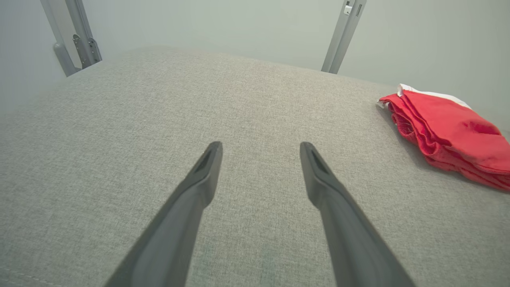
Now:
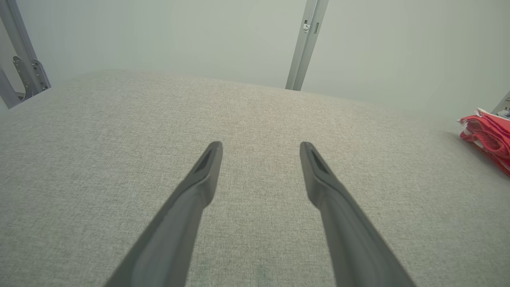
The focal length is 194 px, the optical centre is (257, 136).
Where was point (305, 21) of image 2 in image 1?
[347, 3]
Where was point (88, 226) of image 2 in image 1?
[140, 166]
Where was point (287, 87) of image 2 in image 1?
[323, 69]
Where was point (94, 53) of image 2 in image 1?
[141, 33]
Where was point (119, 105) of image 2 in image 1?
[165, 75]
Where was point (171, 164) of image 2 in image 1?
[209, 126]
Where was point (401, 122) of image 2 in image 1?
hidden
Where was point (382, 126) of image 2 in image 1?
hidden
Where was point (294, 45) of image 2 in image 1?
[333, 27]
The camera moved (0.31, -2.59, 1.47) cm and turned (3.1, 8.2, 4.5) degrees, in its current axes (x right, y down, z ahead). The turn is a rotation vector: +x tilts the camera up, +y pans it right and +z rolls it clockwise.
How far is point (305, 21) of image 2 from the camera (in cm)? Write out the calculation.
In image 1: (347, 3)
Lens distortion: small
Without the rotation = (347, 3) rotated by (-3.1, -8.2, -4.5) degrees = (304, 19)
Parallax in y = 19 - 21 = -2 px, too small to triangulate
Depth by eye ≈ 64.5 cm
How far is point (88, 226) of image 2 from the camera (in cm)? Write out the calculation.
In image 1: (140, 166)
Lens distortion: too large to triangulate
Depth by eye ≈ 15.7 cm
